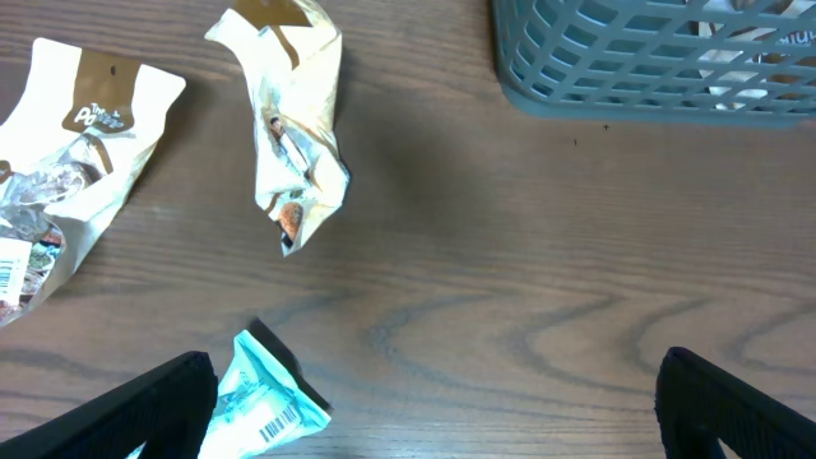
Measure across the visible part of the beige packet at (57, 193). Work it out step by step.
Actual size ≈ 20.4 cm
Opposite edges: (7, 322), (111, 57)
Size in pixels = √((111 - 7)² + (322 - 57)²) = 285 px
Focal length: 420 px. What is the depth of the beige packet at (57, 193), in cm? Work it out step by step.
Distance = focal length · actual size / size in pixels = 420 · 20.4 / 285 = 30.1 cm
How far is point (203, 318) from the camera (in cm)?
30.5
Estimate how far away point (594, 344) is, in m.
0.334
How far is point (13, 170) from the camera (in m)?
0.312
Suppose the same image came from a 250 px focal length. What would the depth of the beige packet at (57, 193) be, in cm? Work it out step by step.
Distance = focal length · actual size / size in pixels = 250 · 20.4 / 285 = 17.9 cm
